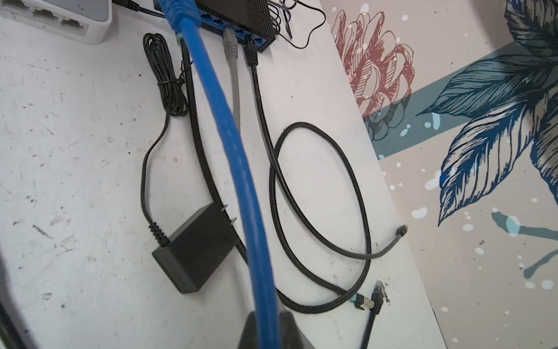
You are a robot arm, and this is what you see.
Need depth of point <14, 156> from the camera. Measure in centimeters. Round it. 15 cm.
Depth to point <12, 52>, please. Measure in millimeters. 167 mm.
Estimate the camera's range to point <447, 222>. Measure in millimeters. 521 mm.
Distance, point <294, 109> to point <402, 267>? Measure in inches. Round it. 12 in.
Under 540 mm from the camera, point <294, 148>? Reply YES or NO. YES.
